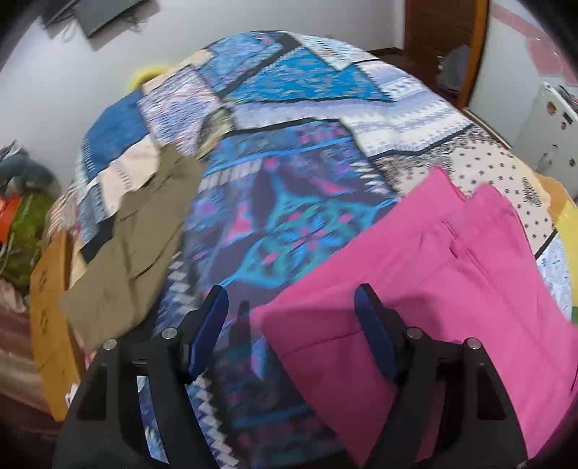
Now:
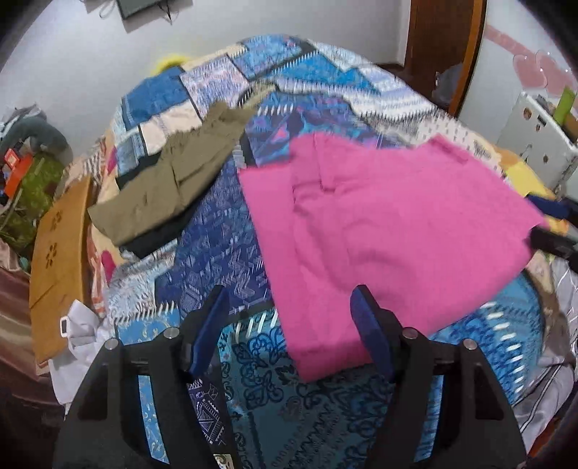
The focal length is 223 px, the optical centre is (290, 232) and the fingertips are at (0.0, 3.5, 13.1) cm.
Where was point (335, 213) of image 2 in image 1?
out of view
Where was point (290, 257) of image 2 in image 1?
out of view
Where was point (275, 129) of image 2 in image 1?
[230, 216]
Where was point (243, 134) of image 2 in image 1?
[184, 230]
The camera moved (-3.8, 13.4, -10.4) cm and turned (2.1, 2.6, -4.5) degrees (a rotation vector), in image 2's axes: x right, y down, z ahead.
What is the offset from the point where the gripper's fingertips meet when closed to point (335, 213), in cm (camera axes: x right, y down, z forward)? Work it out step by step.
Same point in image 1: out of view, so can't triangulate
Depth ≈ 14.4 cm
Right of the camera = (x − centre x) × depth ÷ focal length = (335 − 290) × 14.4 ÷ 223 = 2.9 cm
Down from the camera = (y − centre y) × depth ÷ focal length = (213 − 232) × 14.4 ÷ 223 = -1.2 cm
From the fingertips = (right, down, depth) − fingertips = (2.9, -1.2, 14.4) − (0.0, 3.5, 13.1) = (2.9, -4.7, 1.3) cm
Between the fingers? no
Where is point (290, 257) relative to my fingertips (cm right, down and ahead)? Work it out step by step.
Same point in image 1: out of view, so can't triangulate
Depth ≈ 14.4 cm
Right of the camera = (x − centre x) × depth ÷ focal length = (290 − 290) × 14.4 ÷ 223 = 0.0 cm
Down from the camera = (y − centre y) × depth ÷ focal length = (257 − 232) × 14.4 ÷ 223 = 1.6 cm
From the fingertips = (right, down, depth) − fingertips = (0.0, 1.6, 14.4) − (0.0, 3.5, 13.1) = (0.0, -1.9, 1.3) cm
Between the fingers? no
